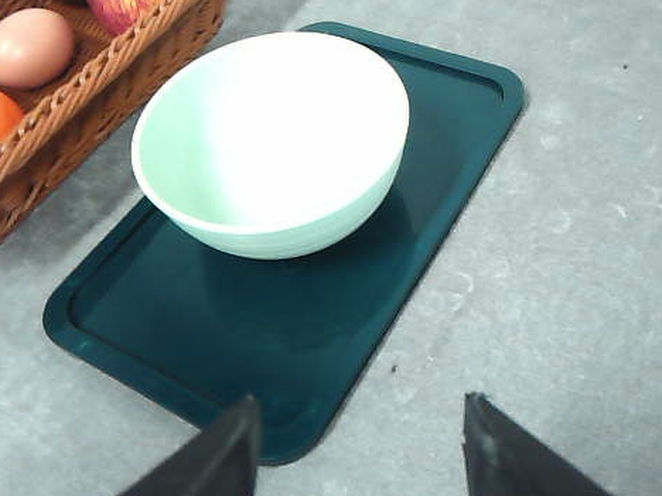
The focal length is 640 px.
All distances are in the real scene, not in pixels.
spatial distance the point at (38, 443) to the point at (328, 60)	0.234 metres
depth of the egg at pixel (28, 47)	0.404 metres
depth to the point at (38, 443)	0.299 metres
the point at (535, 345) distance from lens	0.290 metres
